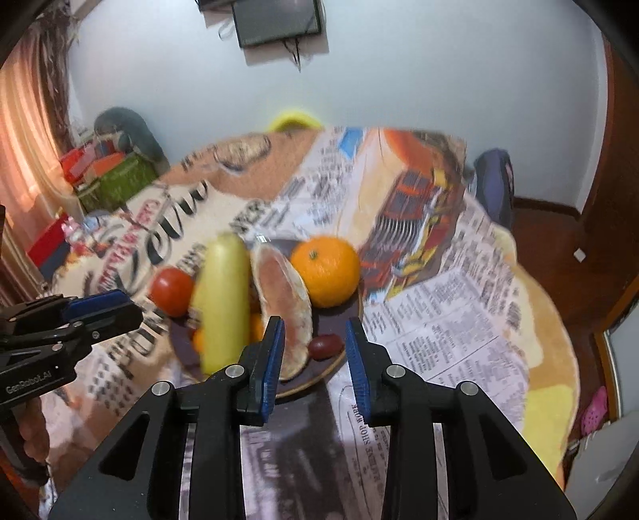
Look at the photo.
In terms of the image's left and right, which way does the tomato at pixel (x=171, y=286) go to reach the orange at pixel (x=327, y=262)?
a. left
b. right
b. right
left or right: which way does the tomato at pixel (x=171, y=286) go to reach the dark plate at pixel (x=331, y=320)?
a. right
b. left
a. right
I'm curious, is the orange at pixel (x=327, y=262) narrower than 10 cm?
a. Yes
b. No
a. Yes
